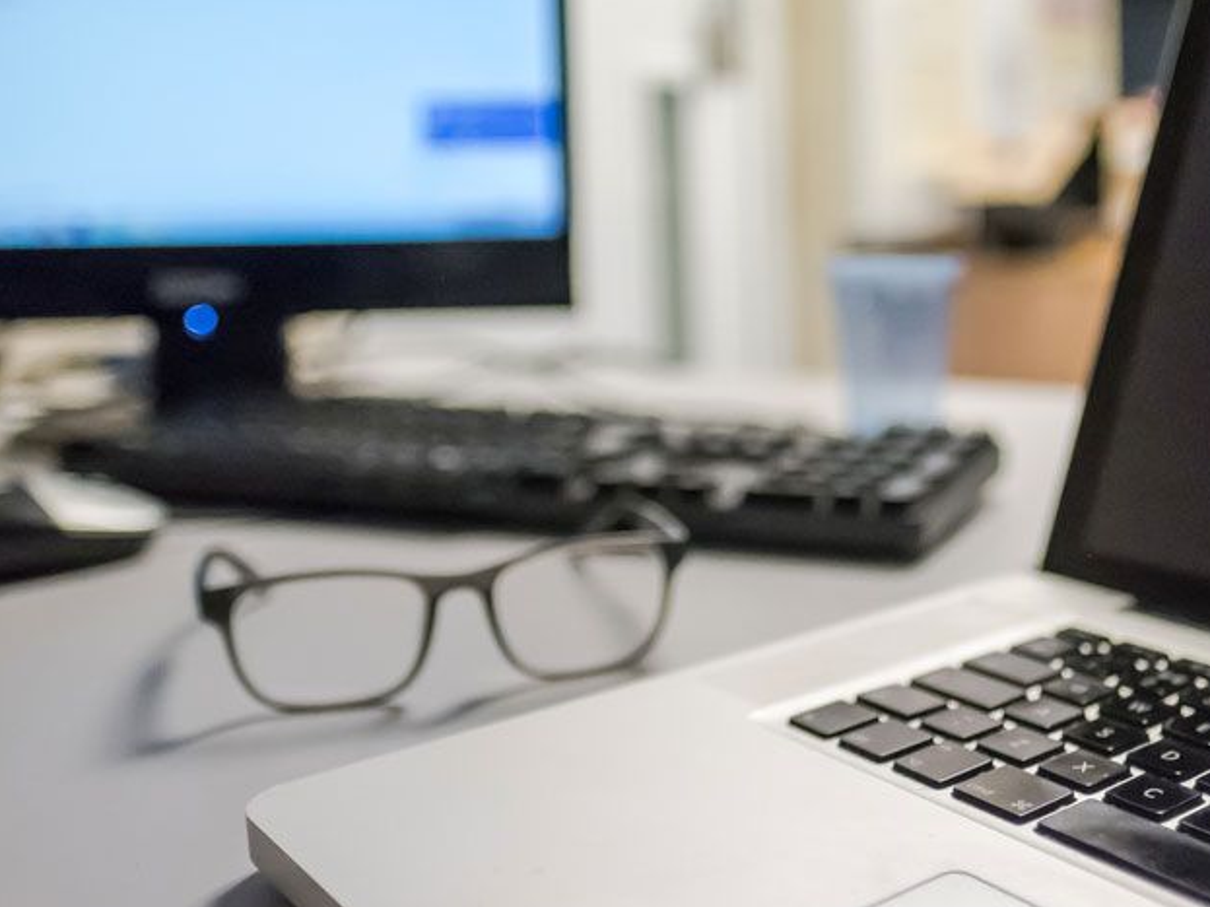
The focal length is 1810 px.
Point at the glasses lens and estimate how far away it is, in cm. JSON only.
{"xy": [329, 638], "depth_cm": 53.6}
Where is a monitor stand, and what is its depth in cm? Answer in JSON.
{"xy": [220, 360], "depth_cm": 80.6}
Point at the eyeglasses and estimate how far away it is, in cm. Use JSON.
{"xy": [403, 614], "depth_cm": 55.6}
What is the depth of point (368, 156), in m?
0.804
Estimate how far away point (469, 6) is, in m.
0.815
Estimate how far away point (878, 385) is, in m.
0.787
